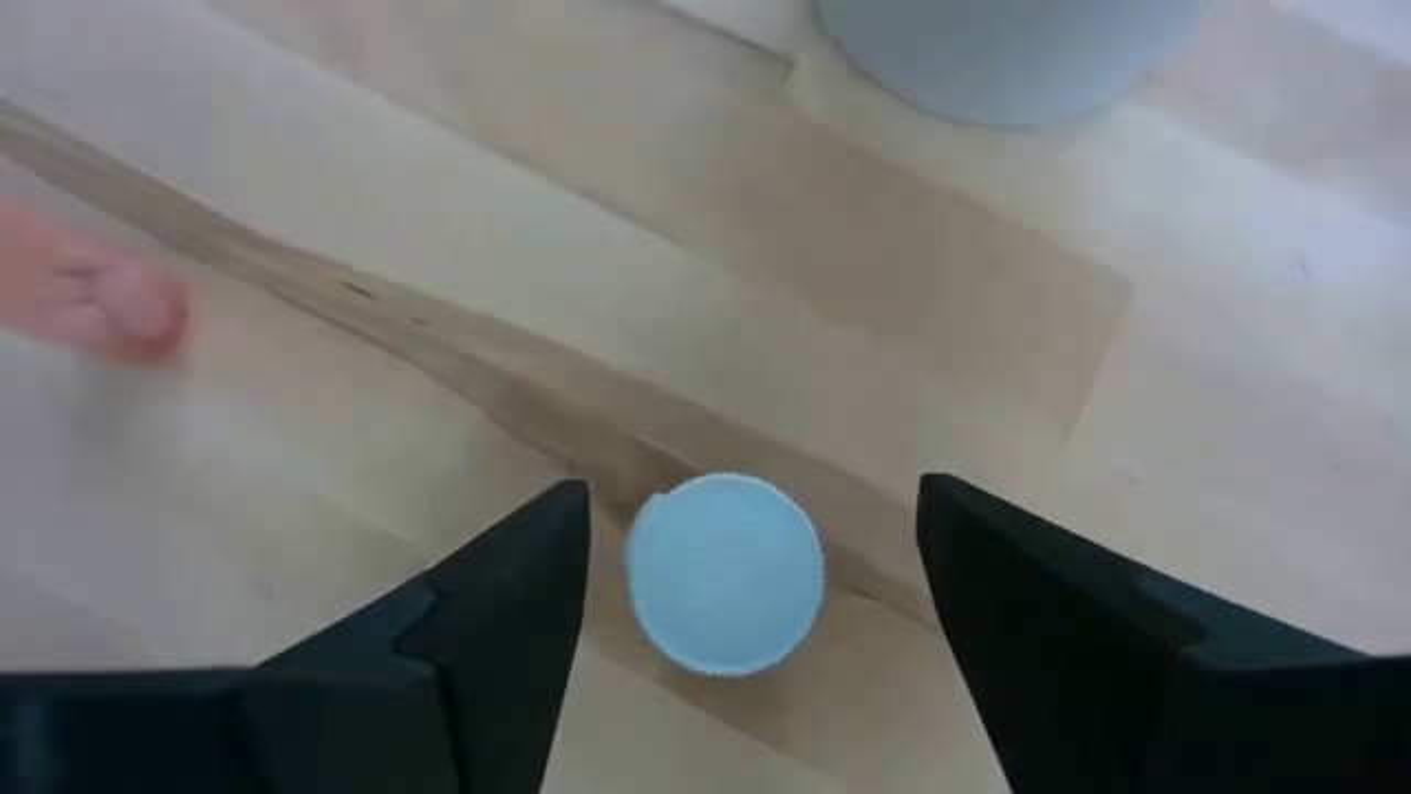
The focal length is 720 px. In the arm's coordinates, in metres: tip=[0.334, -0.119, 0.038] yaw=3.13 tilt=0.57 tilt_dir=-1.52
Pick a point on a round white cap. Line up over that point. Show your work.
Round white cap: pixel (724, 572)
Spot straight below the gripper: (772, 514)
Error right in the picture ≈ -0.007 m
Error up in the picture ≈ -0.008 m
Picture right, in the arm's axes = (cos(yaw), sin(yaw)) = (cos(3.13), sin(3.13)) = (-1.000, 0.012)
Picture up, in the arm's axes = (-sin(yaw), cos(yaw)) = (-0.012, -1.000)
Move = error right * picture right + error up * picture up = -0.007 * (-1.000, 0.012) + (-0.008) * (-0.012, -1.000) = (0.007, 0.008) m
Goal = tip + move = (0.334, -0.119) + (0.007, 0.008) = (0.341, -0.111) m
Length of the move = sqrt(0.007^2 + 0.008^2) = 0.011 m
Already lined up (within 0.02 m)? 0.011 < 0.02, so yes
